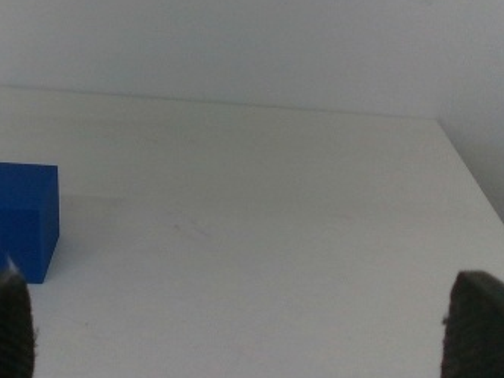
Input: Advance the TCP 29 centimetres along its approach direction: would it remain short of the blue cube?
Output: no
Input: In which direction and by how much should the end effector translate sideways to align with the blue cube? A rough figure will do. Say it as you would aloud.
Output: left twelve centimetres
